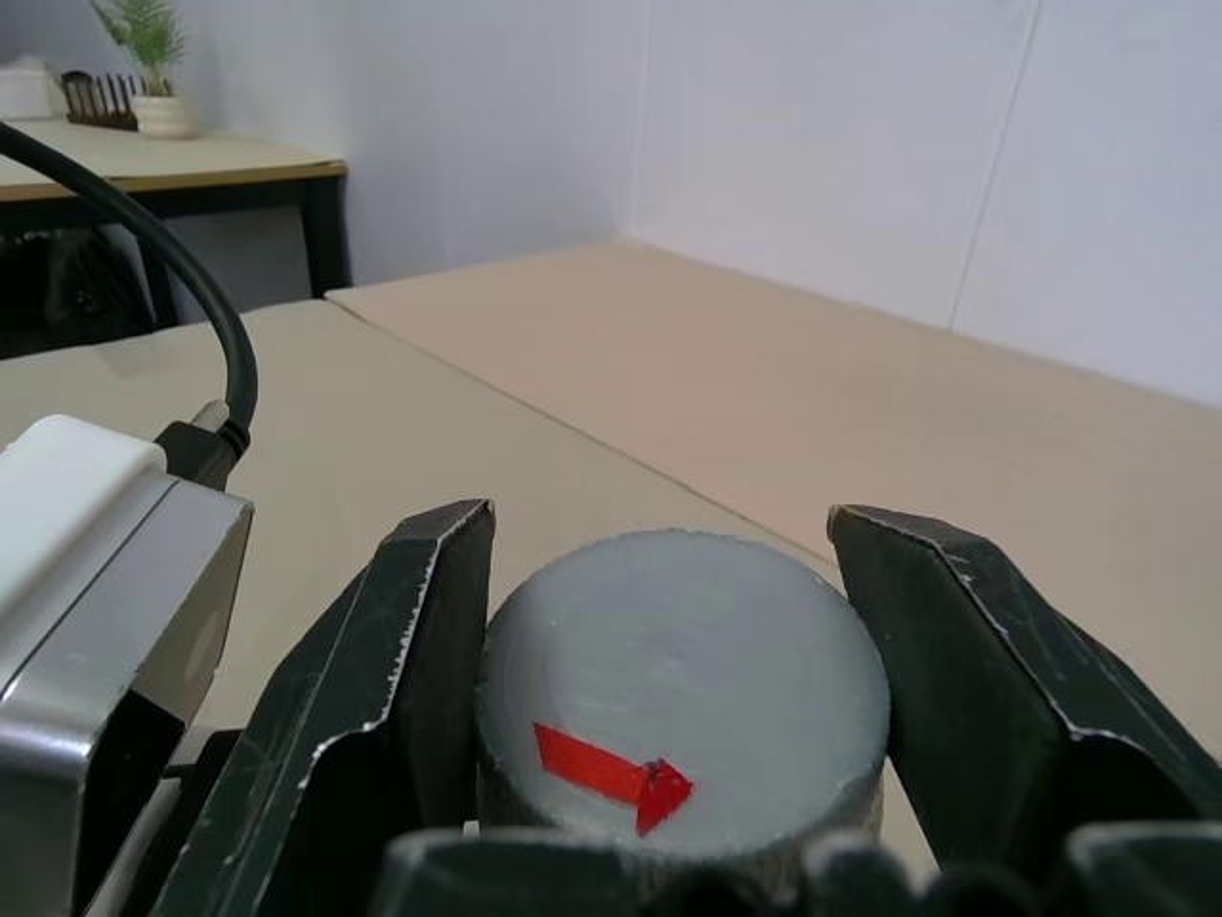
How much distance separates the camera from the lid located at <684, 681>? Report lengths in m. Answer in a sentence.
The camera is separated from the lid located at <684, 681> by 0.077 meters.
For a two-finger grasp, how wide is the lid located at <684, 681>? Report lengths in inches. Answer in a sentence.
To fit around the lid located at <684, 681>, the fingers should spread 1.7 inches.
